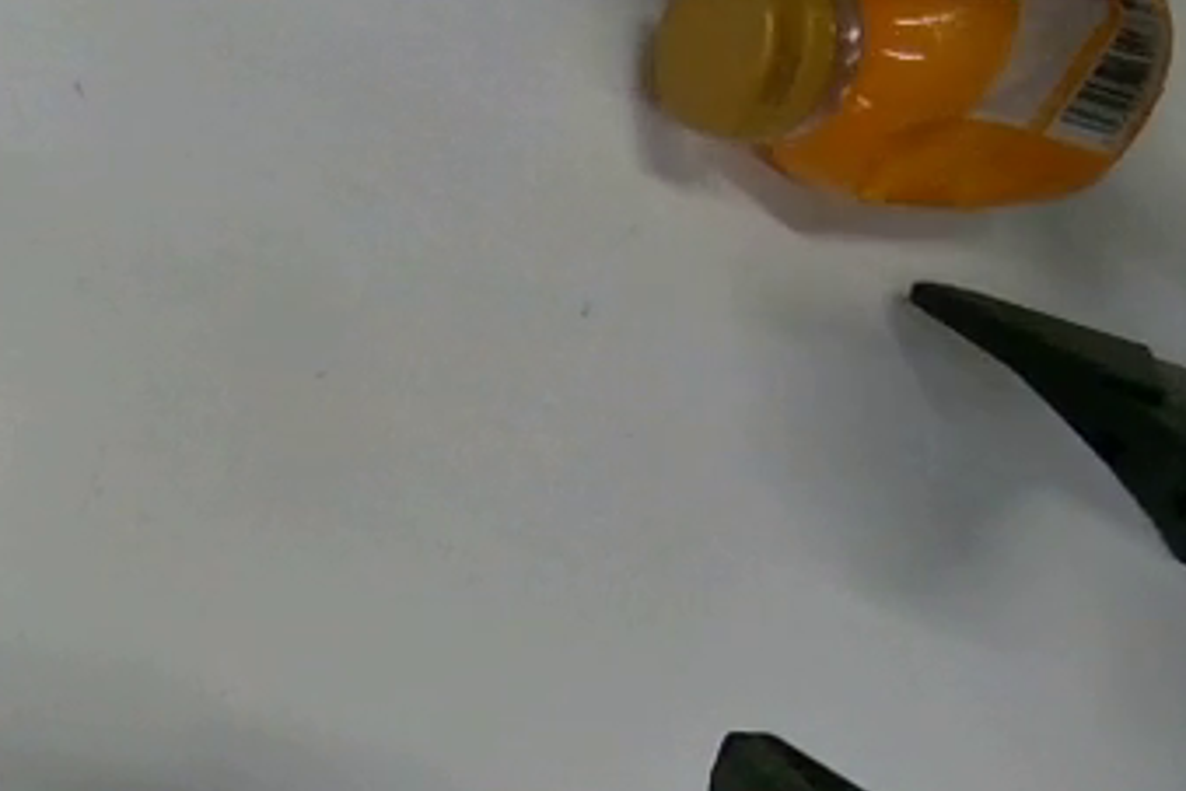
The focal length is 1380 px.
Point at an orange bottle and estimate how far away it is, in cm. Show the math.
Pixel: (904, 64)
Opposite edges: (656, 36), (1160, 89)
Size in pixels = √((1160 - 656)² + (89 - 36)²) = 507 px
True size ≈ 11.8 cm
Distance = focal length · true size / size in pixels = 1380 · 11.8 / 507 = 32.1 cm
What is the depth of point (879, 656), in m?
0.37
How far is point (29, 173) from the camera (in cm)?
26.8
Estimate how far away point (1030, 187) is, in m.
0.33
